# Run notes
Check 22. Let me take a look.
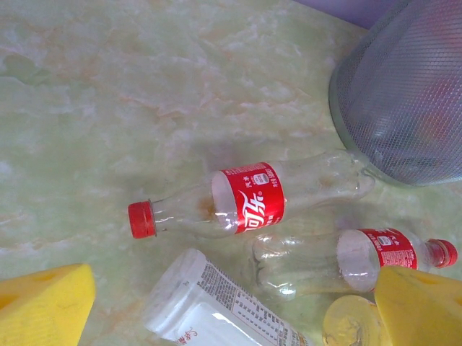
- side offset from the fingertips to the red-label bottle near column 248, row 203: right by 1 centimetre
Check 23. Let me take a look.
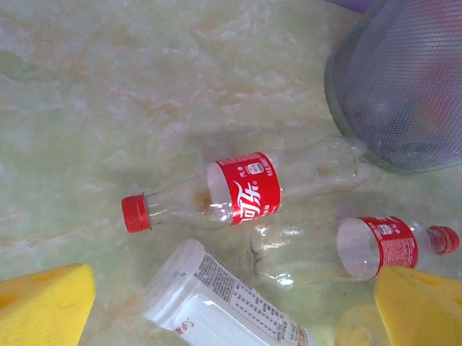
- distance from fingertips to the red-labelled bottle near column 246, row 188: 14 centimetres
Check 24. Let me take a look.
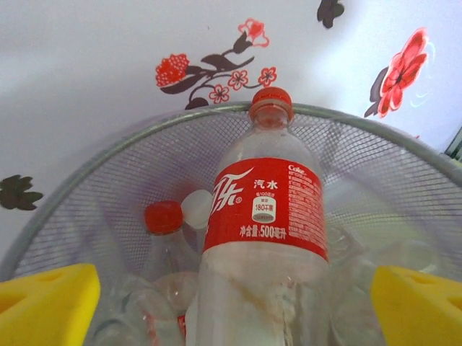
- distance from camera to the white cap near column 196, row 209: 25 centimetres
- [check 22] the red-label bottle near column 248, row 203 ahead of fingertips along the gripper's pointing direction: 13 centimetres
